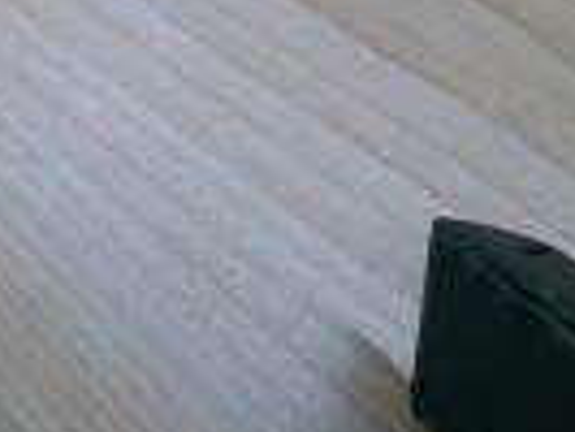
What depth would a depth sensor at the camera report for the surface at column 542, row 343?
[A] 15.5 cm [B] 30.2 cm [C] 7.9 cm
C
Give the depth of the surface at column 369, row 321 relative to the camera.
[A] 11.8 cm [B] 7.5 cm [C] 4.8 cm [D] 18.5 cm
A
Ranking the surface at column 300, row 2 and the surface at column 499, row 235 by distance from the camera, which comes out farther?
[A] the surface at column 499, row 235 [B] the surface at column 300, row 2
B
